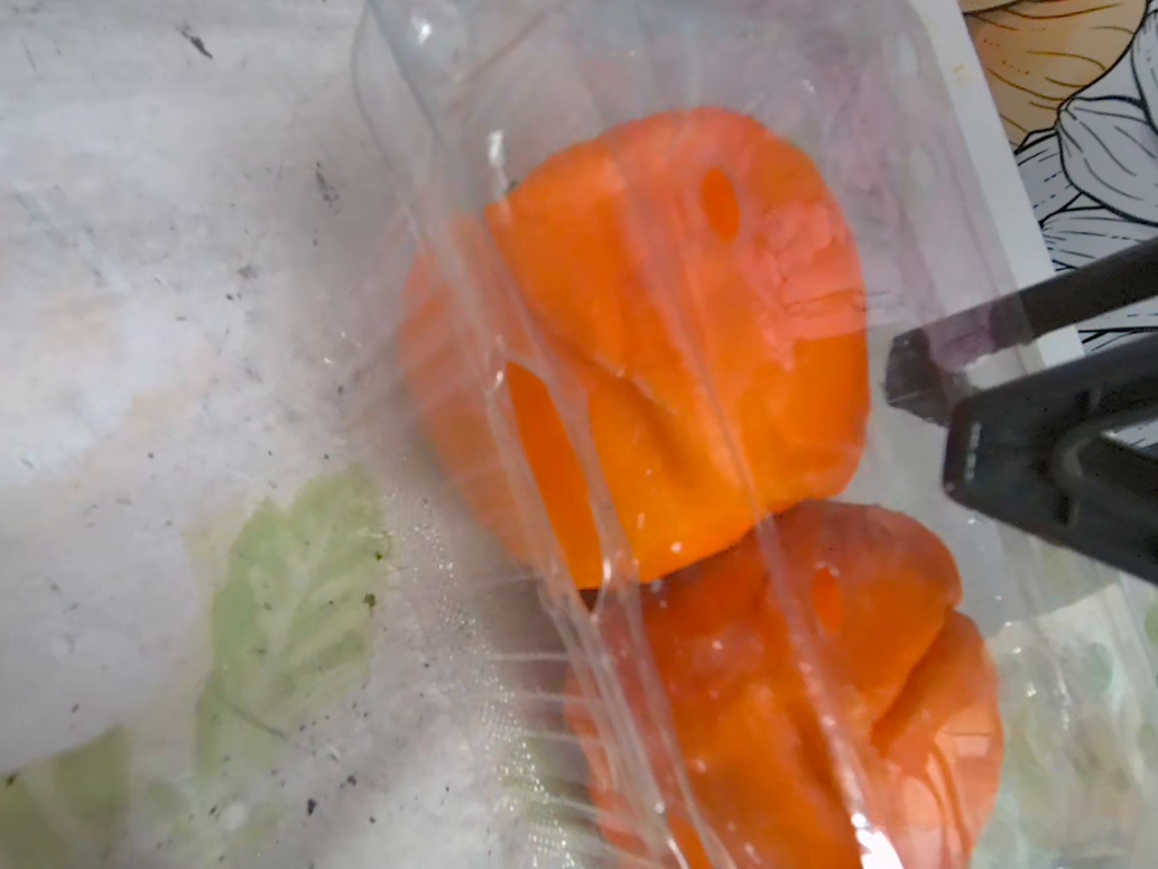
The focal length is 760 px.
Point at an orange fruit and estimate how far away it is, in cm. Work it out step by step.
Position in the image: (674, 249)
Endpoints: (552, 157), (739, 537)
Size in the image = sqrt((739 - 552)^2 + (537 - 157)^2) = 424 px
Real size ≈ 6.3 cm
Depth = focal length * real size / size in the image = 760 * 6.3 / 424 = 11.3 cm
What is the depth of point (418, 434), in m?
0.146
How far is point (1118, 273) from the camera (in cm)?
15.8
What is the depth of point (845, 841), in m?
0.117
